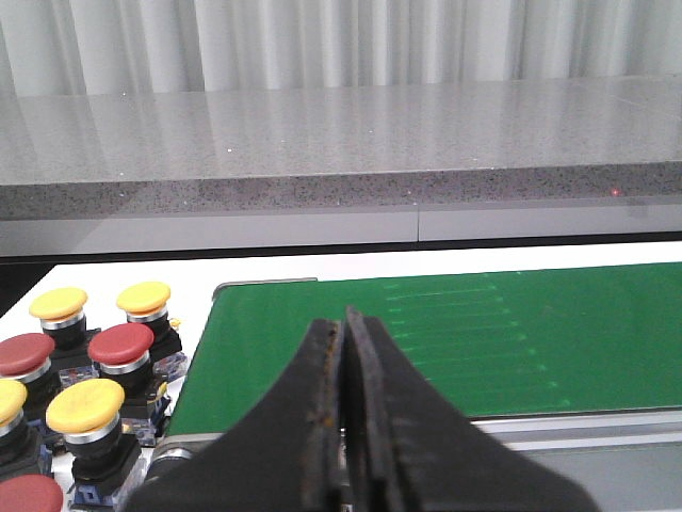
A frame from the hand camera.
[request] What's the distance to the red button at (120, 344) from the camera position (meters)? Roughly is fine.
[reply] 0.33
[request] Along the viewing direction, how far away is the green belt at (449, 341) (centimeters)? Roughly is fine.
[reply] 32
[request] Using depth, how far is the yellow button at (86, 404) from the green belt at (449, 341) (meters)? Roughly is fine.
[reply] 0.21
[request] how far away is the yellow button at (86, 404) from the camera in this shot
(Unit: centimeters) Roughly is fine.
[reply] 28
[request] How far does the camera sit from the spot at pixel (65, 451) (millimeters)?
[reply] 353
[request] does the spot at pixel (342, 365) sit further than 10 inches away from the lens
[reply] no
